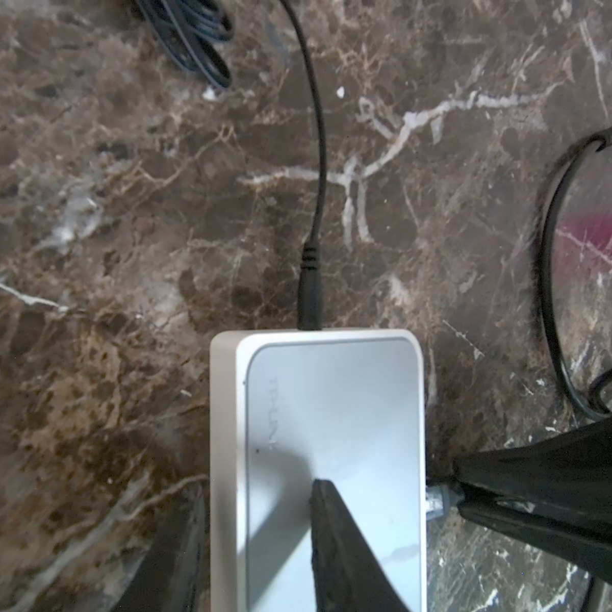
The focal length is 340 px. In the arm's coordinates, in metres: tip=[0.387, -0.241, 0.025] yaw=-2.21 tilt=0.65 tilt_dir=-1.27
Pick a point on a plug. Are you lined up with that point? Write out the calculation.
Plug: at (440, 500)
Spot straight below the gripper: (252, 504)
Offset right in the image ≈ 0.080 m
Offset up in the image ≈ -0.017 m
Image right, in the arm's axes = (cos(yaw), sin(yaw)) = (cos(-2.21), sin(-2.21)) = (-0.597, -0.803)
Image up, in the arm's axes = (-sin(yaw), cos(yaw)) = (0.803, -0.597)
Move = offset right * image right + offset up * image up = 0.080 * (-0.597, -0.803) + (-0.017) * (0.803, -0.597) = (-0.061, -0.054) m
Goal = tip + move = (0.387, -0.241) + (-0.061, -0.054) = (0.326, -0.295) m
Distance to move = sqrt((-0.061)^2 + (-0.054)^2) = 0.081 m
Lined up (within 0.02 m)? 0.081 >= 0.02, so no
